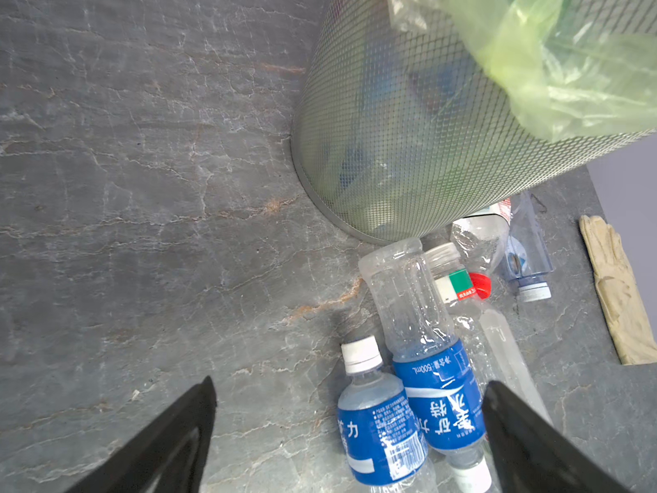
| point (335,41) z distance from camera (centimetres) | 18.6 |
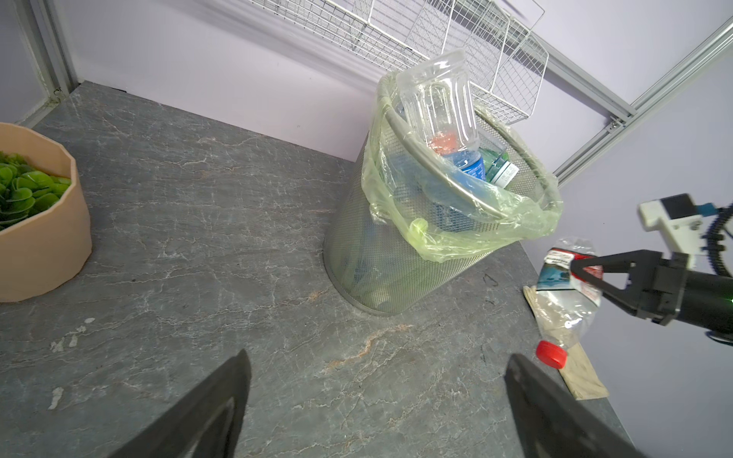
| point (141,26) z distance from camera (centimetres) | 43.1 |
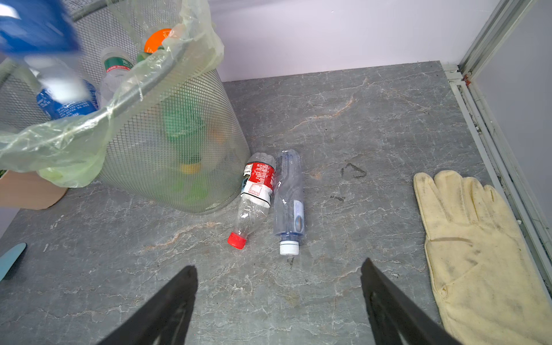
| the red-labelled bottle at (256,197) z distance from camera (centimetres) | 35.4 |
